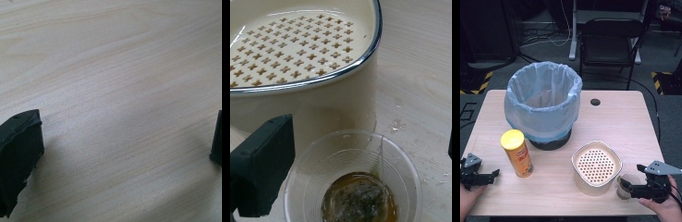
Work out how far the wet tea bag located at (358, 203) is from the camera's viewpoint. Approx. 146 mm
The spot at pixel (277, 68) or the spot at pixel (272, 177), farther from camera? The spot at pixel (277, 68)
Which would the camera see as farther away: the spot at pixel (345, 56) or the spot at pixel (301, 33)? The spot at pixel (301, 33)
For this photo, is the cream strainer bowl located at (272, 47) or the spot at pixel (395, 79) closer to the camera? The cream strainer bowl located at (272, 47)
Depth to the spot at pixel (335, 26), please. Approx. 181 mm
